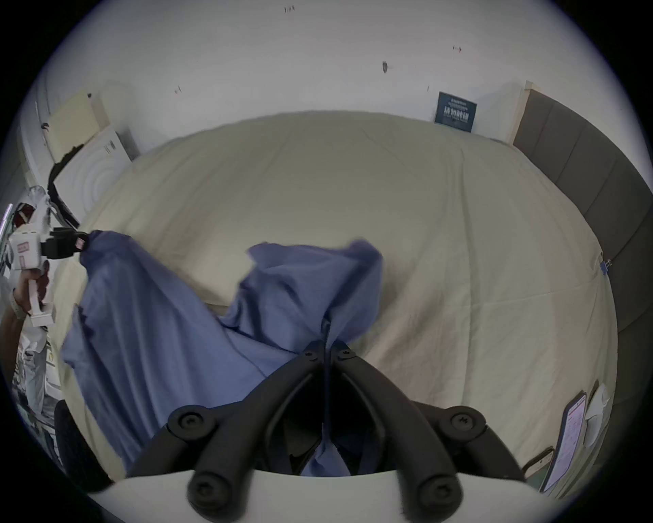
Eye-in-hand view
Prompt: Which is farther away in this picture, pixel [162, 293] or pixel [210, 382]?
Response: pixel [162, 293]

Prompt: Is the camera closer to pixel [419, 313] than to pixel [409, 393]?
Response: nope

Prompt: nearer the camera? pixel [200, 214] or pixel [211, 378]
Response: pixel [211, 378]

Prompt: What is the depth value of pixel [303, 339], in centimetres? Just the number.
Response: 13.5

Prompt: How far is it from pixel [210, 382] over to pixel [419, 313], in centimetres? Just the number.
Response: 20.0

